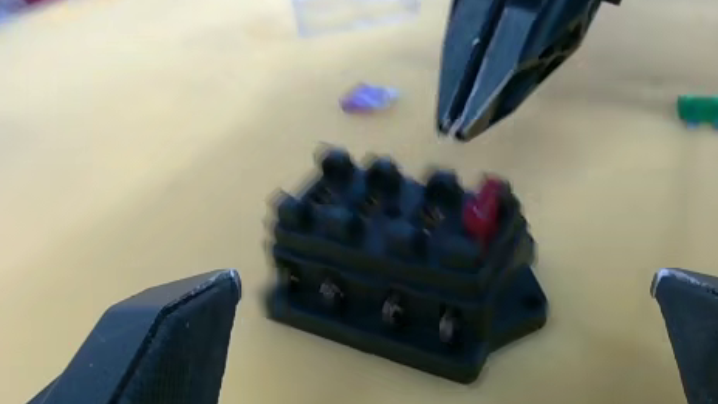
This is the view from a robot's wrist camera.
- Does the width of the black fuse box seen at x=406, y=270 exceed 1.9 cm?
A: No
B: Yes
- B
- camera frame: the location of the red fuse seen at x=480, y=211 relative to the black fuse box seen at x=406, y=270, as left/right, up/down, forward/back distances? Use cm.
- Right: 1.8 cm, up: 1.4 cm, back: 0.4 cm
